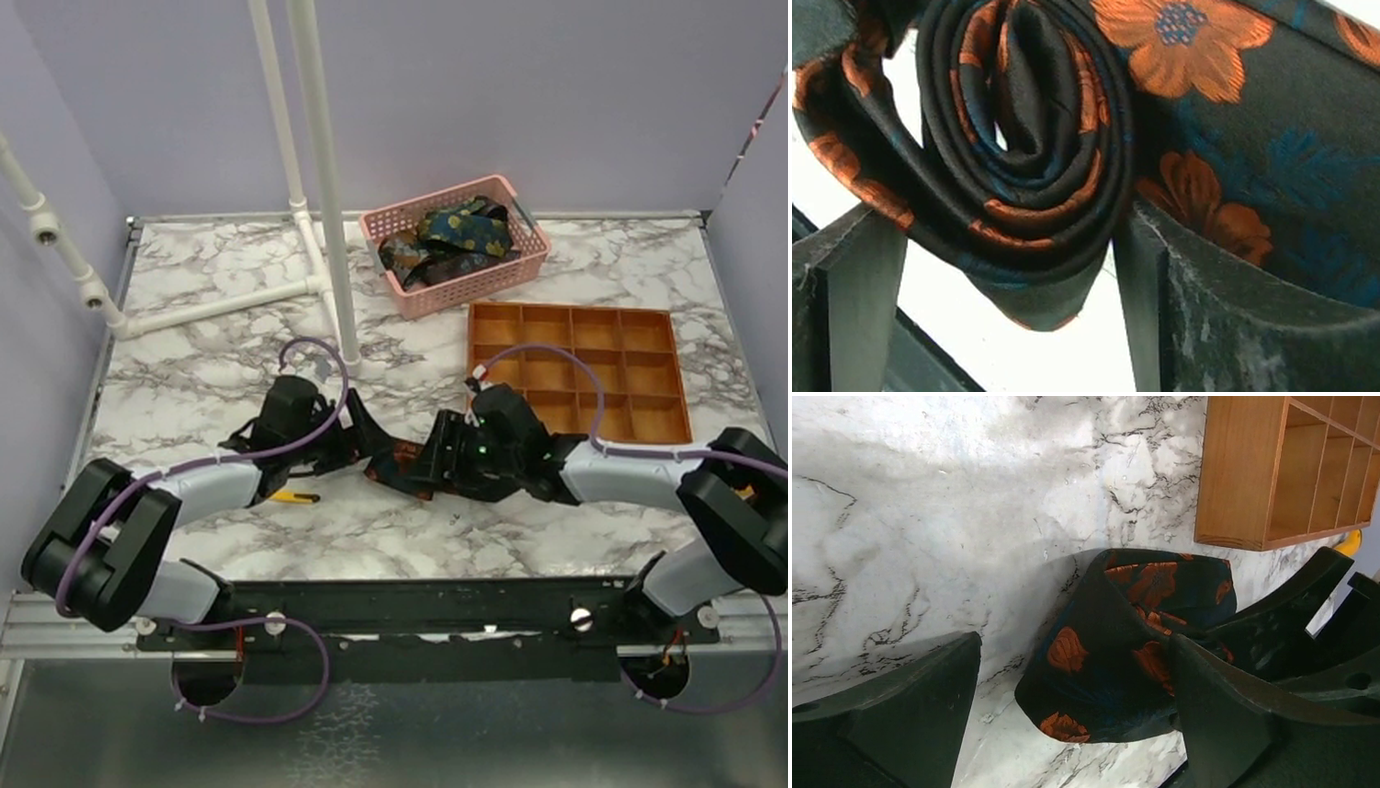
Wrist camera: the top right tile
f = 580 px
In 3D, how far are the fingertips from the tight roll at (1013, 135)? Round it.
2 centimeters
